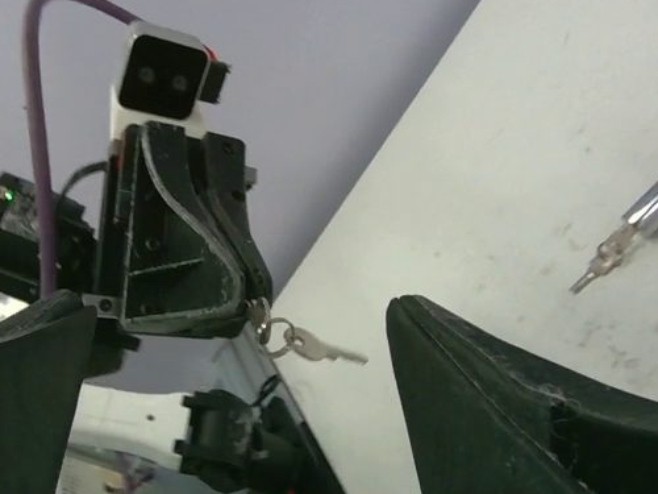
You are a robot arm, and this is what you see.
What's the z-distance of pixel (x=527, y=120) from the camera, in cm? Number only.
63.2
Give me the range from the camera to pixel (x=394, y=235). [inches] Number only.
28.1
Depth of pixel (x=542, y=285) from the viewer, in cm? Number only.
52.6
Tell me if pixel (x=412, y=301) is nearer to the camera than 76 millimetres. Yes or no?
no
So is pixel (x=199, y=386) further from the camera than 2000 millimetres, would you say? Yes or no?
no
